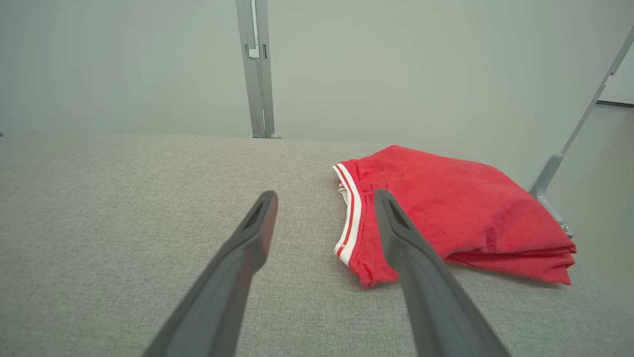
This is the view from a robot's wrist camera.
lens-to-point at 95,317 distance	18.6 cm
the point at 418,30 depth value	58.8 cm
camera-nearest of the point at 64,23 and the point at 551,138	the point at 64,23
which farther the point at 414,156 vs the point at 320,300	the point at 414,156
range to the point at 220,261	7.3 cm
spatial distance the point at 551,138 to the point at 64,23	144.5 cm
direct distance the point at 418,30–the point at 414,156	46.2 cm
